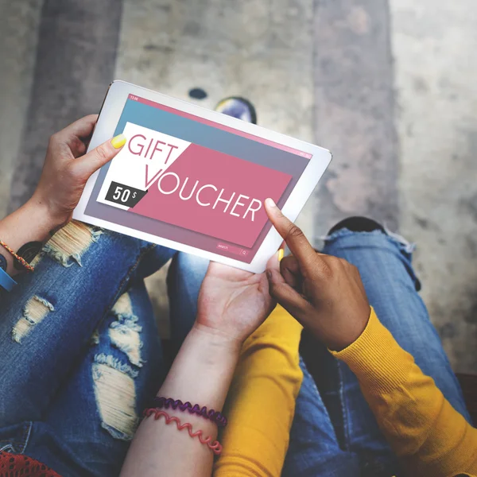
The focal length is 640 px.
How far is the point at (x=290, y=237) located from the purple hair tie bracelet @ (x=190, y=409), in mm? ~173mm
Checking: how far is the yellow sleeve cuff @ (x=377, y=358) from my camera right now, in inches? ~21.6in
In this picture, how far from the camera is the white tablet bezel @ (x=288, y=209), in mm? ~610mm
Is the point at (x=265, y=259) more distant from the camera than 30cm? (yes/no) yes
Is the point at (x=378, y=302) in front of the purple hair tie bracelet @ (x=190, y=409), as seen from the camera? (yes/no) no
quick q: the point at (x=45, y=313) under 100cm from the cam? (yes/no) yes
